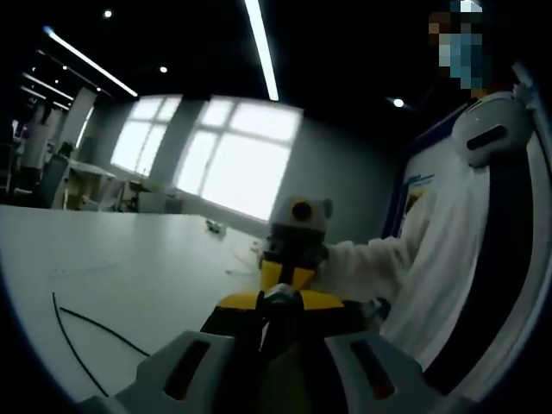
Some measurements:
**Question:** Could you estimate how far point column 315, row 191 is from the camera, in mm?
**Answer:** About 2405 millimetres.

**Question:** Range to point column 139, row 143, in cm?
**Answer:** About 266.2 centimetres.

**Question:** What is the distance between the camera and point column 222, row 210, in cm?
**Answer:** About 253.6 centimetres.

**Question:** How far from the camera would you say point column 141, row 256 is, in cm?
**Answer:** About 60.1 centimetres.

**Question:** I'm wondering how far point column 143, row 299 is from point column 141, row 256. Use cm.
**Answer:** About 30.1 centimetres.

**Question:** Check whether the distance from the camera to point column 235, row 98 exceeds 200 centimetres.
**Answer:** Yes.

